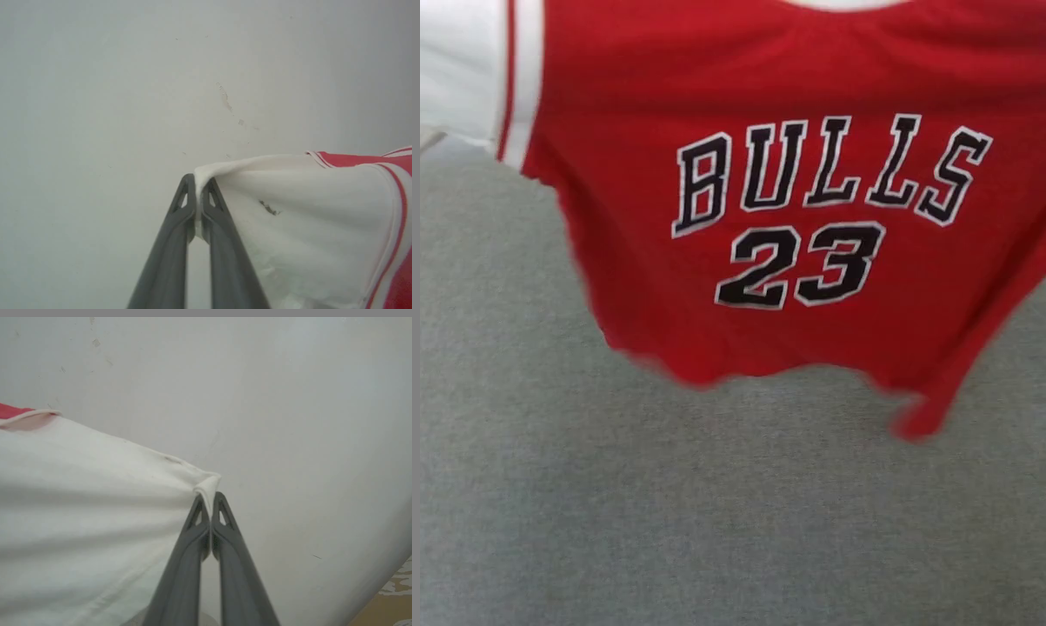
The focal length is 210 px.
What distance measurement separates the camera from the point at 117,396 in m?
0.515

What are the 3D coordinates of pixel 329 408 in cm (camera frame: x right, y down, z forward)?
(31.2, -15.8, 52.4)

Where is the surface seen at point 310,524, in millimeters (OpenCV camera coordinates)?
(299, 150, 597)

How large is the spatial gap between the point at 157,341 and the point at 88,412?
235 mm

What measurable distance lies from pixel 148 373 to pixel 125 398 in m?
0.084

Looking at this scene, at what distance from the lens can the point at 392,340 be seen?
0.483m

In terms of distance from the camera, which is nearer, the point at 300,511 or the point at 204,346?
the point at 204,346

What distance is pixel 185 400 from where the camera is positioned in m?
0.522

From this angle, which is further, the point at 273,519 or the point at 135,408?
the point at 273,519

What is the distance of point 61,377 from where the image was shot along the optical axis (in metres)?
0.498

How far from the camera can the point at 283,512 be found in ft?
1.928

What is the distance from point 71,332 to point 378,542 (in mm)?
996

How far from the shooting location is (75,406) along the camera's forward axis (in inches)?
20.09

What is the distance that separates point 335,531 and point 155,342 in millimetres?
692

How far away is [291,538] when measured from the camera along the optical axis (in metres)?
0.609

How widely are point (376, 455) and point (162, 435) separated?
1.867 feet

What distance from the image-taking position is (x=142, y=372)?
19.91 inches

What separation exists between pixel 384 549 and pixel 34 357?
1.084 metres

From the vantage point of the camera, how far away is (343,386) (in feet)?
1.676

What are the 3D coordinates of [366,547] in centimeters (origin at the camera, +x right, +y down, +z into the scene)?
(48.4, 23.2, 61.8)

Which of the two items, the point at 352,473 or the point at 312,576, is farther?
the point at 312,576
